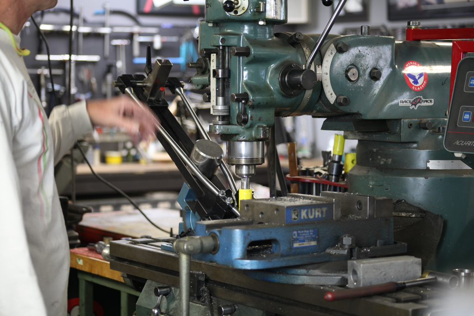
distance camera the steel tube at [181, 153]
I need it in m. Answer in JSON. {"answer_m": 1.97}
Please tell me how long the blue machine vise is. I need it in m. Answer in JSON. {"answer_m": 0.40}
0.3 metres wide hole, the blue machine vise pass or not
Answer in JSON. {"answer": true}
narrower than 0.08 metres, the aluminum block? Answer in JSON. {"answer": true}
